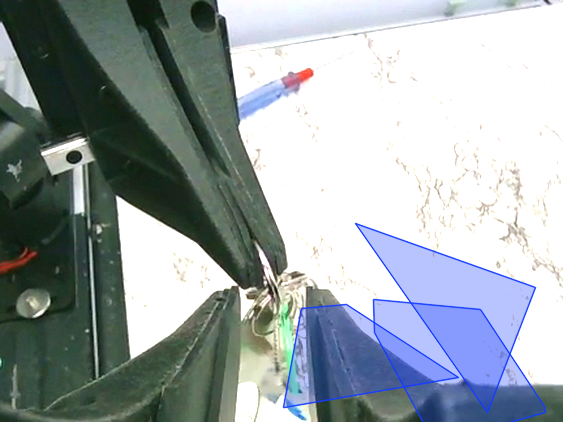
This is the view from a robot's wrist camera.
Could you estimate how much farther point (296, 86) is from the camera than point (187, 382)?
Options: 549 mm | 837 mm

549 mm

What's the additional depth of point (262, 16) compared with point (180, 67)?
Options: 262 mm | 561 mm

561 mm

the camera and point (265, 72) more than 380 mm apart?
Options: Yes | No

Yes

